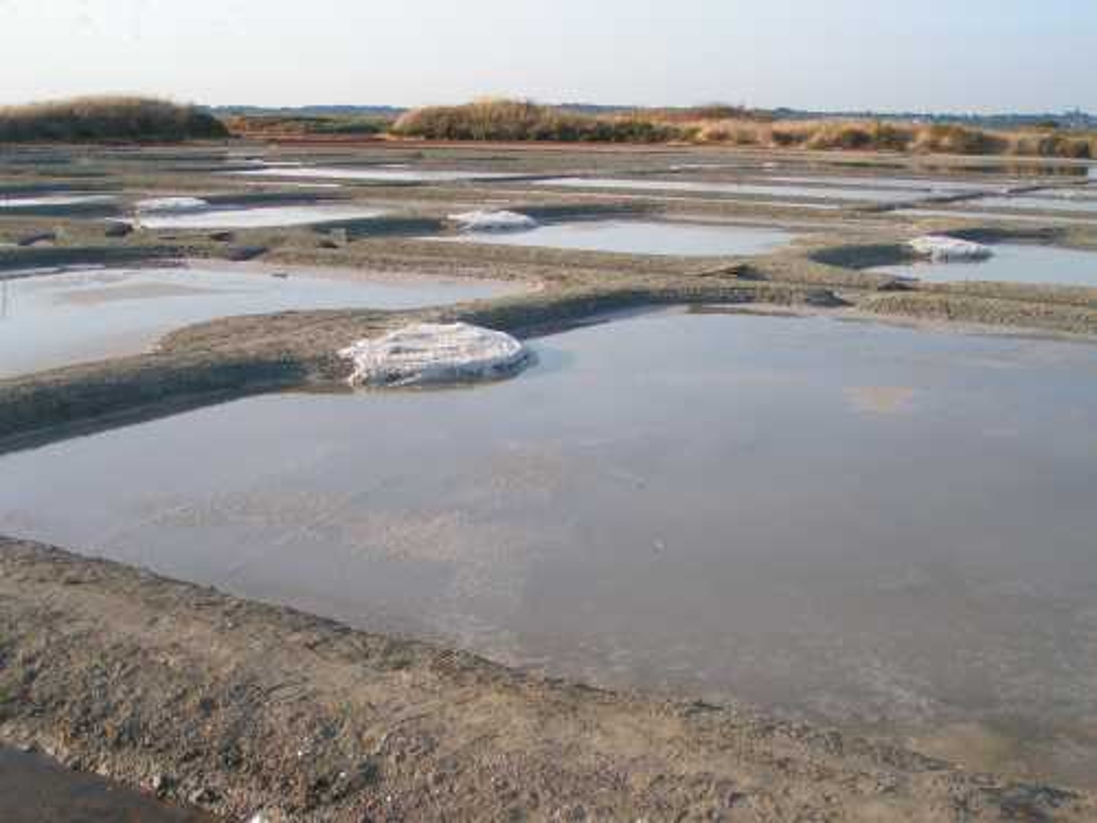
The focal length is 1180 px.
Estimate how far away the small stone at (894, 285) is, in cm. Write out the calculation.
Endpoints: (876, 286), (913, 285)
Actual span ≈ 27.8 cm
Span in pixels = √((913 − 876)² + (286 − 285)²) = 37 px
Depth = focal length × actual span / span in pixels = 1180 × 27.8 / 37 = 886.6 cm
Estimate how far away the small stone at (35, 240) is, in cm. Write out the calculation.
Endpoints: (15, 241), (56, 236)
Actual span ≈ 41.8 cm
Span in pixels = √((56 − 15)² + (241 − 236)²) = 41 px
Depth = focal length × actual span / span in pixels = 1180 × 41.8 / 41 = 1203.0 cm
